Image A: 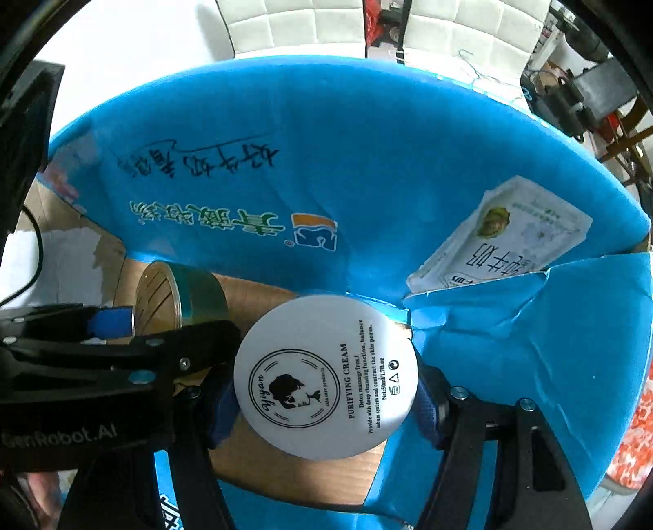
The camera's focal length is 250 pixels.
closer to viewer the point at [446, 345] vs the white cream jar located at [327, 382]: white cream jar located at [327, 382]
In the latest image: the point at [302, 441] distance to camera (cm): 7.1
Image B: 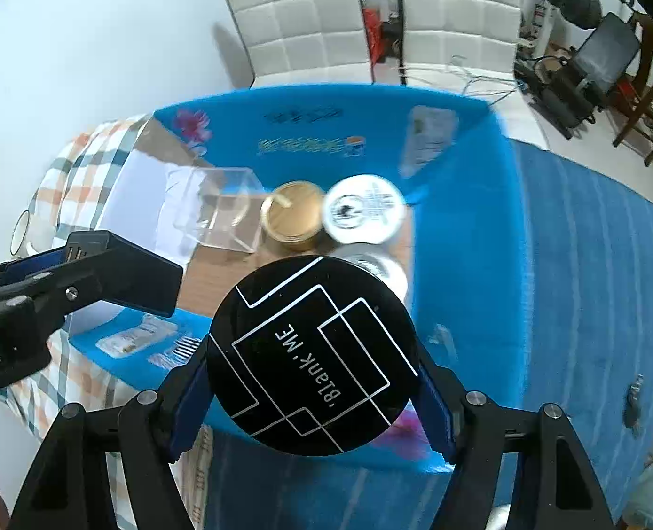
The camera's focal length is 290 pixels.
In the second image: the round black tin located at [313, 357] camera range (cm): 9.1
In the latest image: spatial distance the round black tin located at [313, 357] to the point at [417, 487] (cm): 22.5
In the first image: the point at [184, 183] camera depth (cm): 6.1
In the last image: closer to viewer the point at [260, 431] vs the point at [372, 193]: point at [260, 431]
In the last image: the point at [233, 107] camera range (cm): 22.7
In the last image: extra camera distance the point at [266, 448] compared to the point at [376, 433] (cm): 14.3
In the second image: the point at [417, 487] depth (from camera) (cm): 20.0
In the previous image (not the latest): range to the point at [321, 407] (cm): 7.0
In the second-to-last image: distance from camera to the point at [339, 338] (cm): 7.1
